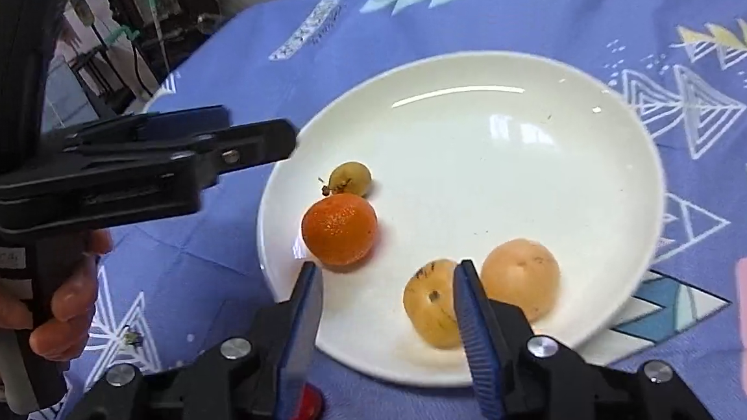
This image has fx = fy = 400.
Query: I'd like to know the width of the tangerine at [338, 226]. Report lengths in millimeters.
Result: 45 mm
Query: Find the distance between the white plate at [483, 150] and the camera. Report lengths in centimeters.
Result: 28.0 cm
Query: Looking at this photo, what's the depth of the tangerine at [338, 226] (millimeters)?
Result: 223 mm
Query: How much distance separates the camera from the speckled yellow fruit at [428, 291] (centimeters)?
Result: 18.4 cm
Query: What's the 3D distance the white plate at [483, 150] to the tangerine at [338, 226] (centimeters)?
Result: 12.1 cm
